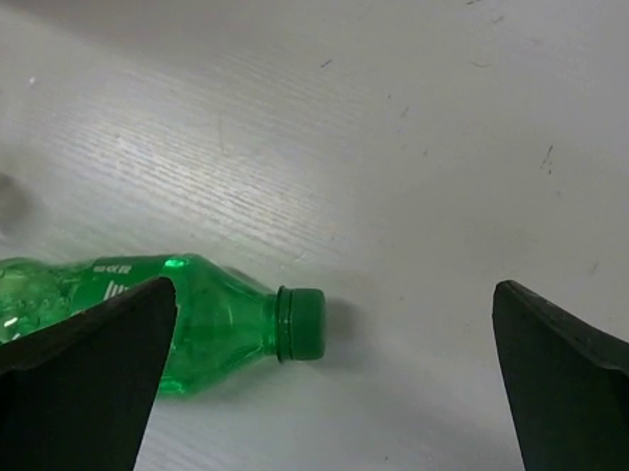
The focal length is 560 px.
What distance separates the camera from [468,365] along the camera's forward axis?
0.809 ft

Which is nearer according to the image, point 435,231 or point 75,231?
point 435,231

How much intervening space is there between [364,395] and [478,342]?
56mm

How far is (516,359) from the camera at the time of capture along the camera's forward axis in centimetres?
12.6

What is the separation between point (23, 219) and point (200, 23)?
0.134 meters

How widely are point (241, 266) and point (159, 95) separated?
0.320 ft

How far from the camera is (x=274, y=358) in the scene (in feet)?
0.856

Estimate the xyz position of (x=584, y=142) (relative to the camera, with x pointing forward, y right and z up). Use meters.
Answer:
(0.248, 0.125, 0.043)

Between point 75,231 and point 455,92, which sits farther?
point 75,231

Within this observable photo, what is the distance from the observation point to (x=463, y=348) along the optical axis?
24.8 centimetres

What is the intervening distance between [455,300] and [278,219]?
0.298 feet

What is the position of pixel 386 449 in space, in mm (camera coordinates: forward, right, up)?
(249, 32, -96)

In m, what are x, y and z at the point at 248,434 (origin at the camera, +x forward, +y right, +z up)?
(0.259, -0.030, -0.092)

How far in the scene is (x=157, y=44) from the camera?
28.7cm

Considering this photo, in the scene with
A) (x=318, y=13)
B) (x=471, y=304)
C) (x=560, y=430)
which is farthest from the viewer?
(x=318, y=13)

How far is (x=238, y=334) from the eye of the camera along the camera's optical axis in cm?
23.0

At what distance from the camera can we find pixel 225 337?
0.750 ft

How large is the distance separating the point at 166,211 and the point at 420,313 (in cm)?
13.1

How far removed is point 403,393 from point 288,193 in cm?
10.7

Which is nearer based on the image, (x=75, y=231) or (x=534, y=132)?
(x=534, y=132)

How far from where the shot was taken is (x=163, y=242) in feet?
0.903

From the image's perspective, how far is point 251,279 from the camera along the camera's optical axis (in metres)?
0.266

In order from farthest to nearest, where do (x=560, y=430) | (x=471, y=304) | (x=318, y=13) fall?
1. (x=318, y=13)
2. (x=471, y=304)
3. (x=560, y=430)
